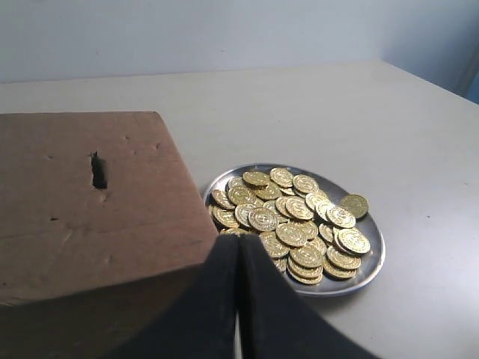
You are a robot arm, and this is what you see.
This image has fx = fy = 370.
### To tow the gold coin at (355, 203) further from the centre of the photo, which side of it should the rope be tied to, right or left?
Right.

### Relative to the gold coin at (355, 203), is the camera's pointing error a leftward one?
Yes.

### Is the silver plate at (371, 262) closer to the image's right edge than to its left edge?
Yes.

